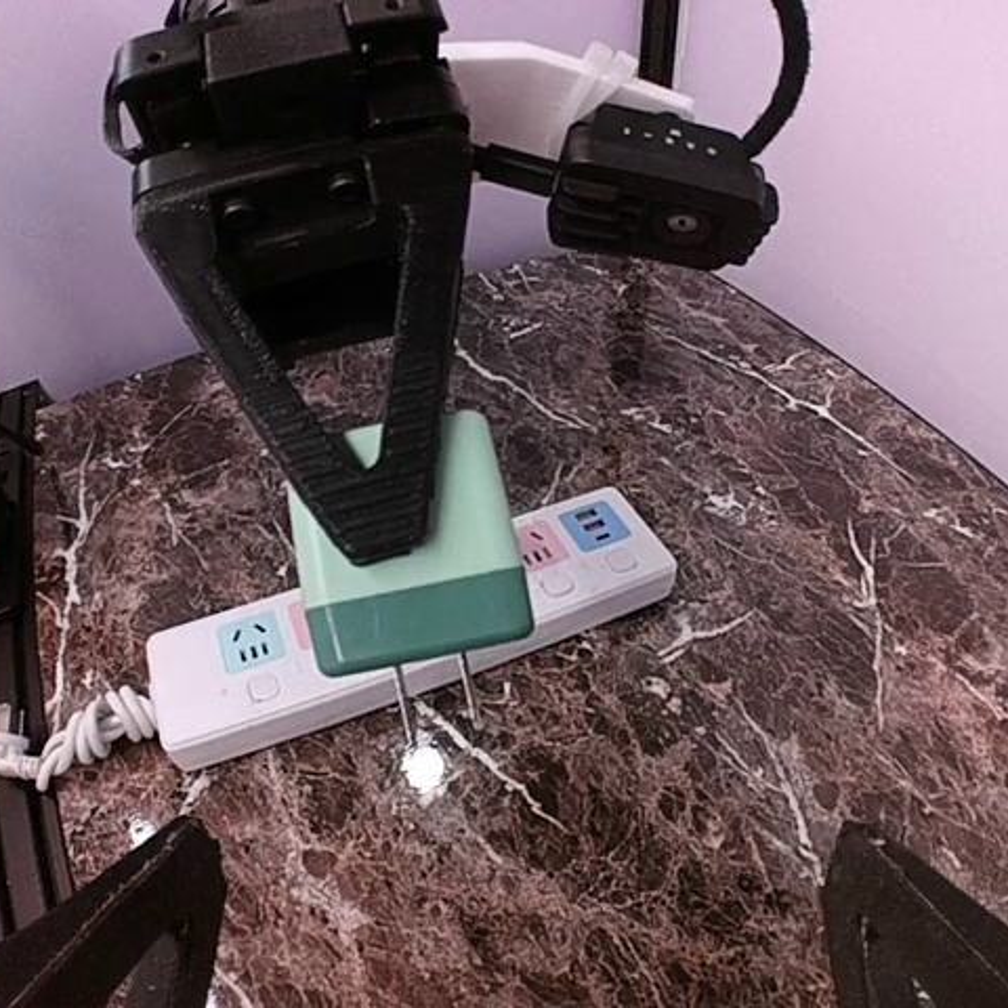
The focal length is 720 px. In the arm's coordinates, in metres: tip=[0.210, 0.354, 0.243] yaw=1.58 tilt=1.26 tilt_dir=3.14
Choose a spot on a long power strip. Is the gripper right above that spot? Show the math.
Long power strip: at (238, 683)
Spot straight below the gripper: below the picture
Offset right in the picture ~ -0.143 m
Offset up in the picture ~ 0.156 m
Picture right, in the arm's axes = (cos(yaw), sin(yaw)) = (cos(1.58), sin(1.58)) = (-0.009, 1.000)
Picture up, in the arm's axes = (-sin(yaw), cos(yaw)) = (-1.000, -0.009)
Move = offset right * picture right + offset up * picture up = -0.143 * (-0.009, 1.000) + 0.156 * (-1.000, -0.009) = (-0.155, -0.144) m
Goal = tip + move = (0.210, 0.354) + (-0.155, -0.144) = (0.055, 0.210) m
Distance to move = sqrt((-0.155)**2 + (-0.144)**2) = 0.212 m
Lined up (within 0.02 m)? 0.212 >= 0.02, so no
